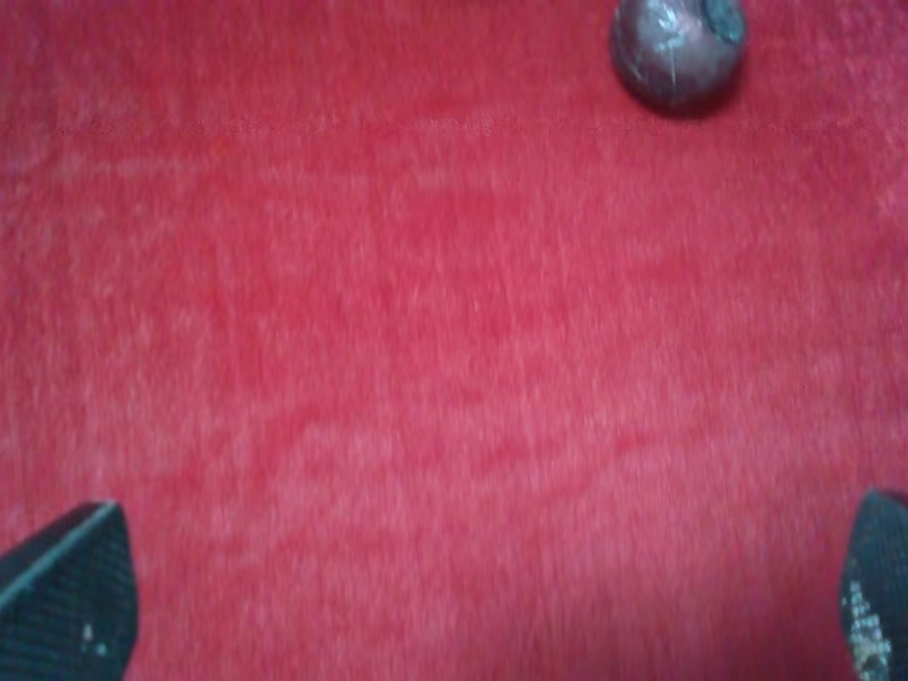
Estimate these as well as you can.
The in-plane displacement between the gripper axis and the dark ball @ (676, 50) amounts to 9 centimeters to the right and 5 centimeters up.
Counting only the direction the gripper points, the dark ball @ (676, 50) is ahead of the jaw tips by 29 centimeters.
